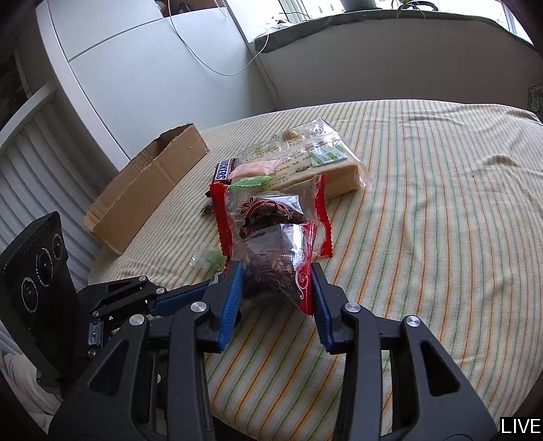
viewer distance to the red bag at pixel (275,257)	11.0 cm
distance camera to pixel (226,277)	10.2 cm
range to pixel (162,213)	27.5 cm
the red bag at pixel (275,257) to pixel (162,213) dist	23.2 cm
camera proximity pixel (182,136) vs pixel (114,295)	Pixel (114,295)
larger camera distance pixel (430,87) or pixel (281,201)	Pixel (430,87)
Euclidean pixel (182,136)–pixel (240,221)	25.7 cm
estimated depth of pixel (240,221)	13.5 cm
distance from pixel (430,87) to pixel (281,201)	71.8 cm
